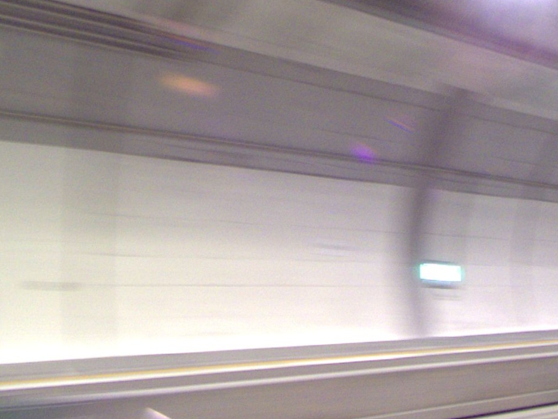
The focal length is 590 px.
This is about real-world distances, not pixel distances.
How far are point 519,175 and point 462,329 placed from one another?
11.9 feet

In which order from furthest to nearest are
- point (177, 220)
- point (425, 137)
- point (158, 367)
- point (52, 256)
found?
point (425, 137) > point (177, 220) > point (52, 256) > point (158, 367)

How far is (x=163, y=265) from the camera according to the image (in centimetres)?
947

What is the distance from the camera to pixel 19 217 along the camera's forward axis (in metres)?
8.44

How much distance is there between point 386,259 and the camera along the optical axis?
1177cm

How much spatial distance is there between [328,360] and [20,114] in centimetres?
557

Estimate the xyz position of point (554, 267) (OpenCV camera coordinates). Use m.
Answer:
(6.83, 1.38, 14.37)

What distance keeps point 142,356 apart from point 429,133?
6.75 metres

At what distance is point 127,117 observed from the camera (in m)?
8.93

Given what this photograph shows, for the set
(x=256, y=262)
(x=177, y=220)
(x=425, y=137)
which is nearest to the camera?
(x=177, y=220)

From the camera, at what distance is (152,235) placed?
937 cm

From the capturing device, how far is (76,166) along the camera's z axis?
8734 mm

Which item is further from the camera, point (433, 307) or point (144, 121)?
point (433, 307)

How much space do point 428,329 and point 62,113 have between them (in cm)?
788

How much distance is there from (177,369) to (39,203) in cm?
305

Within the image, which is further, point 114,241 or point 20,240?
point 114,241

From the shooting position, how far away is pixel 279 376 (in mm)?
7730

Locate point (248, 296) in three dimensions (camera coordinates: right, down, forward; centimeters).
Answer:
(-53, 146, 1005)

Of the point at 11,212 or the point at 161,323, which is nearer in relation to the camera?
the point at 11,212

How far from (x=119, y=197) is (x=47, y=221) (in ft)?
3.57

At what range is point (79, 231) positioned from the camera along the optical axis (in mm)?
8836

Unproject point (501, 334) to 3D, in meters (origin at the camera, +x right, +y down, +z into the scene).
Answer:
(4.76, 2.57, 12.31)

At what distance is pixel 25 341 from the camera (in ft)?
26.8
